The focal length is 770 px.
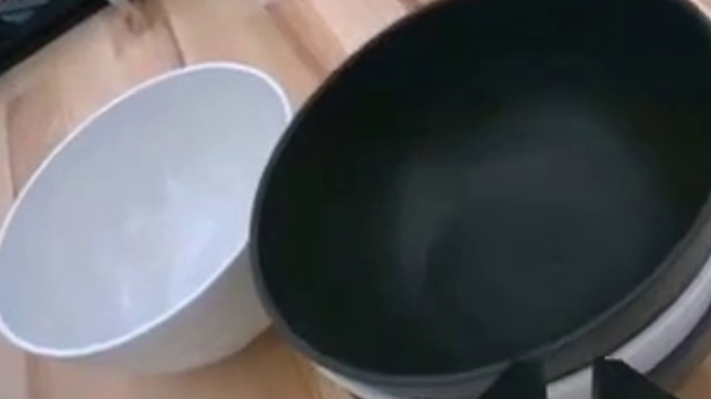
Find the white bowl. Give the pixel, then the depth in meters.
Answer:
(142, 216), 0.404 meters

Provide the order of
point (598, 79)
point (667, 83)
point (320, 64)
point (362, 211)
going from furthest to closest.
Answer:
point (320, 64) → point (362, 211) → point (598, 79) → point (667, 83)

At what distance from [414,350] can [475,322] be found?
0.075 feet

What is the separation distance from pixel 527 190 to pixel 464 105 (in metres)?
0.040

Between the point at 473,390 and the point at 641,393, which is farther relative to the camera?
the point at 473,390

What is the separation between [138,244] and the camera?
1.314 feet

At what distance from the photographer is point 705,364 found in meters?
0.255

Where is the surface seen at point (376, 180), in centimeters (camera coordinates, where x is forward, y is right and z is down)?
(28.4, 0.9, -0.7)

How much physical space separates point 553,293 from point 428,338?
0.044m

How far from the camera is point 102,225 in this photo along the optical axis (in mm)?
397

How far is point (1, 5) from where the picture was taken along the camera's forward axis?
0.655 meters

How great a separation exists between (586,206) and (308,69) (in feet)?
0.852

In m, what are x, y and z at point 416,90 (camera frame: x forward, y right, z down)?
(0.285, 0.023, -0.039)

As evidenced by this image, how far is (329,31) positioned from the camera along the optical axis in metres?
0.492

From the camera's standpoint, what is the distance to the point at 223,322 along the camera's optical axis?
307 millimetres

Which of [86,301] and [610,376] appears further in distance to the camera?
[86,301]

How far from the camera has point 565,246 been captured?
0.251 meters

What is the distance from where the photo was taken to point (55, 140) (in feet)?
1.851
